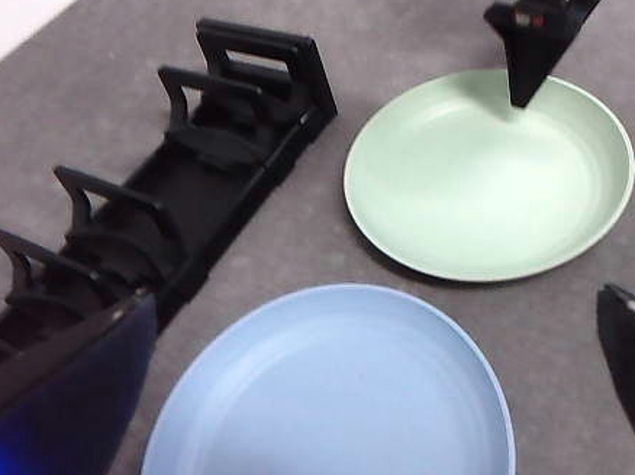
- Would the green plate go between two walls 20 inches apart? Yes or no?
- Yes.
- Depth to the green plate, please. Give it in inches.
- 18.7 inches.
